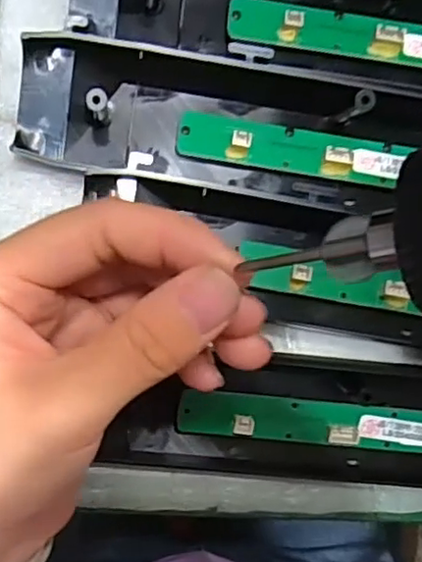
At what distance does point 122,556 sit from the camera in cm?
44.6

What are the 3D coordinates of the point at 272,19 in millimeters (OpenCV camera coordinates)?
(24, -109, 296)

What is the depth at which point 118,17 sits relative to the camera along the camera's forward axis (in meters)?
0.287

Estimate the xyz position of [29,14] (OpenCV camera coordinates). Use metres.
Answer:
(-0.081, -0.113, 0.285)

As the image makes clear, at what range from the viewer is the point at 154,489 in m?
0.262

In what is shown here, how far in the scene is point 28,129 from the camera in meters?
0.272

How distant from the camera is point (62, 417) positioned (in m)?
0.150

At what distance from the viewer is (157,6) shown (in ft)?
0.958

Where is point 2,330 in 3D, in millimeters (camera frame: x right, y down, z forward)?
(-57, 14, 164)

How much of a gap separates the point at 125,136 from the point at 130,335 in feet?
0.494

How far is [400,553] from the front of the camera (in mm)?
517

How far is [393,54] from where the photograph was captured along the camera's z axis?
304 millimetres

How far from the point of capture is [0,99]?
0.922 ft

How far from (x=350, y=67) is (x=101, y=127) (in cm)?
11.5
